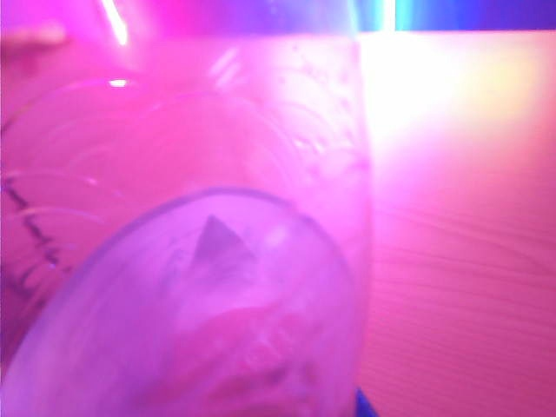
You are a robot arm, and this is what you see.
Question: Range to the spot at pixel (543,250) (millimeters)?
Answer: 240

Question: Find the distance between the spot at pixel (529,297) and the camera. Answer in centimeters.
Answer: 21.8

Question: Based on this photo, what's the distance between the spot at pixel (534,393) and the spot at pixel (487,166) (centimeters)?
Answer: 17.8

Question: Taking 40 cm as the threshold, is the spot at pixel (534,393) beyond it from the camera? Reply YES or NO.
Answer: NO

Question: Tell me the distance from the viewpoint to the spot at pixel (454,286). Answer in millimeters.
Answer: 232

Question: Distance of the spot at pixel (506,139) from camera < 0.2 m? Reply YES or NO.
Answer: NO

